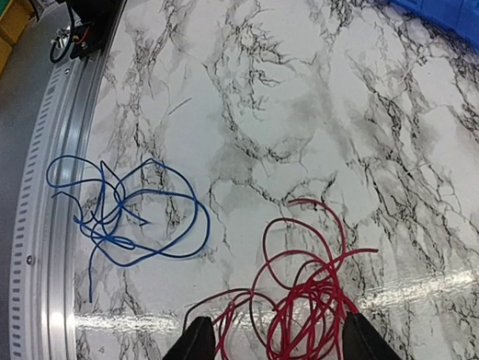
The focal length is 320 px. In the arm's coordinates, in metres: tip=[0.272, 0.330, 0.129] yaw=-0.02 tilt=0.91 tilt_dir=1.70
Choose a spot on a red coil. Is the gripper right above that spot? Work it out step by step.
Red coil: pixel (303, 347)
Where the gripper would land: (311, 320)
Error right in the picture ~ -0.006 m
Error up in the picture ~ -0.018 m
Picture right, in the arm's axes = (cos(yaw), sin(yaw)) = (cos(-0.02), sin(-0.02)) = (1.000, -0.020)
Picture up, in the arm's axes = (-sin(yaw), cos(yaw)) = (0.020, 1.000)
Move = error right * picture right + error up * picture up = -0.006 * (1.000, -0.020) + (-0.018) * (0.020, 1.000) = (-0.006, -0.018) m
New position = tip + move = (0.272, 0.330) + (-0.006, -0.018) = (0.266, 0.312) m
Distance to move = sqrt((-0.006)**2 + (-0.018)**2) = 0.019 m
Lined up (within 0.02 m)? 0.019 < 0.02, so yes
